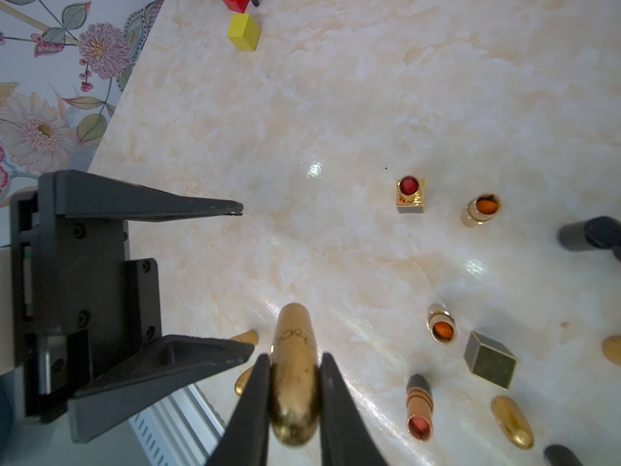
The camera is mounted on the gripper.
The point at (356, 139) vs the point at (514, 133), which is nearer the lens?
the point at (514, 133)

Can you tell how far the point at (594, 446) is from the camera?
20.2 cm

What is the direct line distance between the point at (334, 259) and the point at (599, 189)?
21.4 cm

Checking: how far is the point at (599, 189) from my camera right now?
21.2 cm

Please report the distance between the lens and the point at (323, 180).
29.6 cm

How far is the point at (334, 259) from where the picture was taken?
28.3 cm

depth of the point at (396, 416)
24.9 cm

